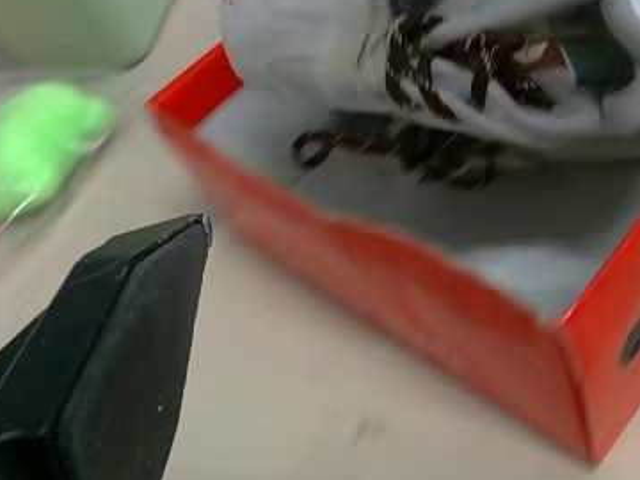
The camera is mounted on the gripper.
closest between pixel (x=89, y=441) and the shoe at (x=530, y=8) ... pixel (x=89, y=441)
far object pixel (x=104, y=137) vs pixel (x=486, y=31) ... pixel (x=104, y=137)
pixel (x=52, y=328) range from camera (cm) ... 7
Euclidean distance pixel (x=89, y=441) to pixel (x=486, y=31) (cm) ... 15
depth of pixel (x=72, y=381) (cm) ... 7
pixel (x=104, y=137) / the shoe at (x=530, y=8) distance (cm) ... 31
Euclidean distance pixel (x=72, y=381) to pixel (x=612, y=25) (cm) ... 15
foreground pick, pixel (x=95, y=338) vs pixel (x=612, y=25) ... pixel (x=95, y=338)
